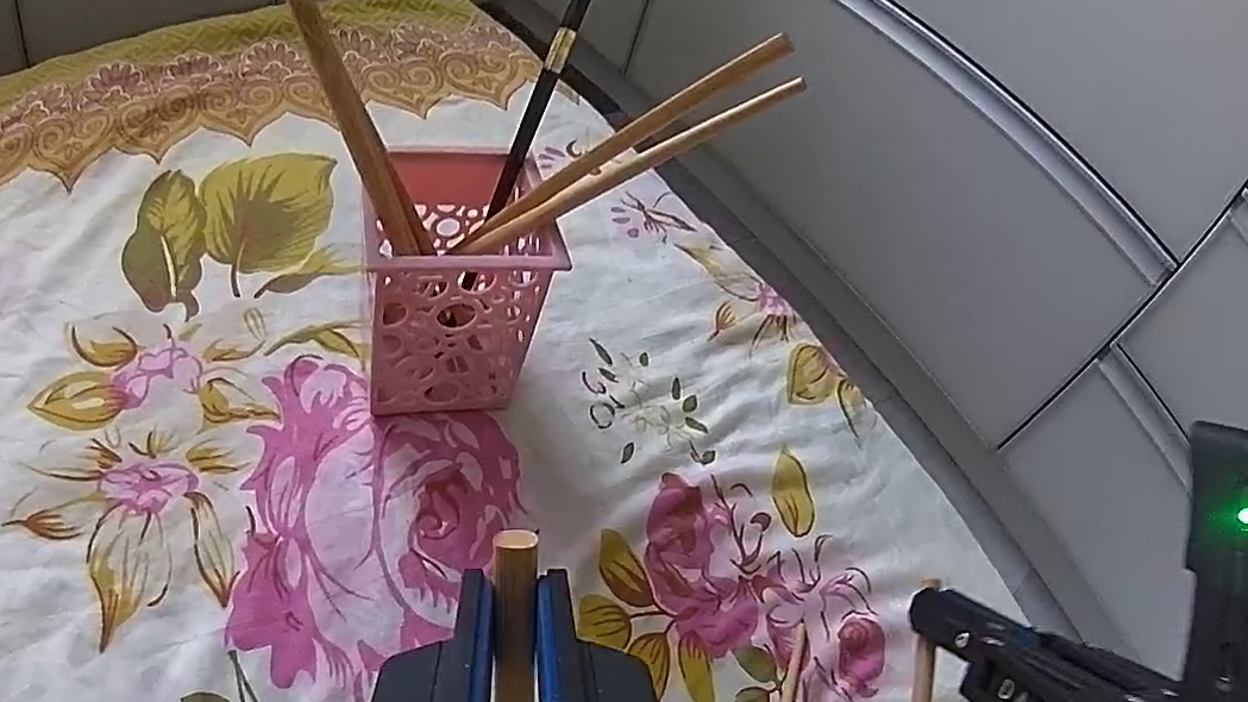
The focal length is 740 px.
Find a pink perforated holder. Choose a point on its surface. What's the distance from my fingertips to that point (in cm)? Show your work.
Where the fingertips would meet: pixel (518, 605), depth ≈ 13.1 cm
Pink perforated holder: pixel (450, 348), depth ≈ 30.6 cm
Ahead = object depth - fingertip depth = 30.6 - 13.1 = 17.5 cm
Right of the fingertips ≈ -2.9 cm
Down from the fingertips ≈ -6.2 cm
Straight-line distance = √(ahead² + right² + down²) = √(17.5² + (-2.9)² + (-6.2)²) = 18.8 cm
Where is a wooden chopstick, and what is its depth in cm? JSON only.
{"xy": [371, 160], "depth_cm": 24.7}
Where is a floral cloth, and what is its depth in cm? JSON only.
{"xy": [87, 514], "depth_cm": 27.8}
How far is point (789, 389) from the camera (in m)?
0.392
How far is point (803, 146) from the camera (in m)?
0.803
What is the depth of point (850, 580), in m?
0.327
